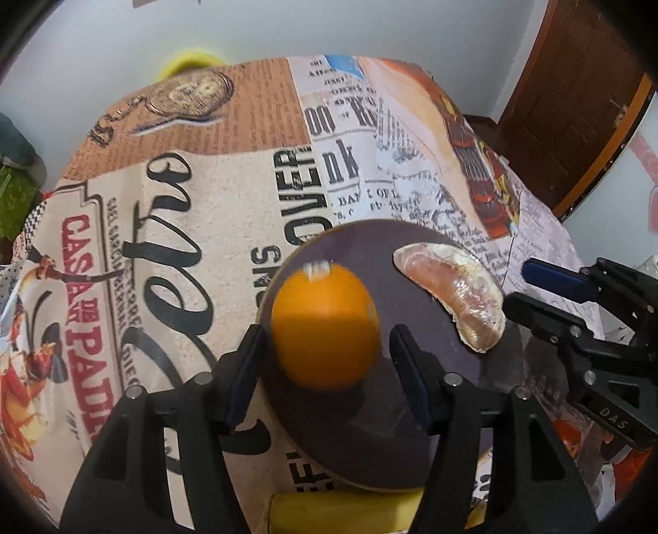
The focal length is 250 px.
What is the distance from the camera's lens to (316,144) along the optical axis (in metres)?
0.252

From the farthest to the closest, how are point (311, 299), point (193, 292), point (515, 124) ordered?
point (515, 124)
point (193, 292)
point (311, 299)

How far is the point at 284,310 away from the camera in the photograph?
0.105 meters

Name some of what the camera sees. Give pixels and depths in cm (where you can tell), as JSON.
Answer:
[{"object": "wrapped pomelo wedge", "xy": [452, 296], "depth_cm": 17.2}, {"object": "banana", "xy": [346, 514]}, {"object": "brown door", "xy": [576, 94]}, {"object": "dark purple plate", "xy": [337, 246], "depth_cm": 17.9}]

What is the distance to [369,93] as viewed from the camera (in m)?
0.287

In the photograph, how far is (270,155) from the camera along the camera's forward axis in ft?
0.789

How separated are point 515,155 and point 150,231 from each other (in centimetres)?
218.6

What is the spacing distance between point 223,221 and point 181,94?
238mm

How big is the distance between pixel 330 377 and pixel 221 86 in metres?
0.384

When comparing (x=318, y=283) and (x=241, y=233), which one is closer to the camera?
(x=318, y=283)

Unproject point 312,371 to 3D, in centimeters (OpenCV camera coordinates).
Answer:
(-0.7, 4.5, 10.0)

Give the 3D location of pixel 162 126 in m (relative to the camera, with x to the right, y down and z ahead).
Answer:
(-0.198, -0.164, 0.217)

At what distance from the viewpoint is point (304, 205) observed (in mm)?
218

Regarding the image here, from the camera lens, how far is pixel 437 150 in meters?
0.255

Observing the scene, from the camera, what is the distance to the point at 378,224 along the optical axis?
0.194m

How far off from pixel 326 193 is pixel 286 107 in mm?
153

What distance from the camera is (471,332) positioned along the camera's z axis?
0.517 ft

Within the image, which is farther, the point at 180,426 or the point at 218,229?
the point at 218,229
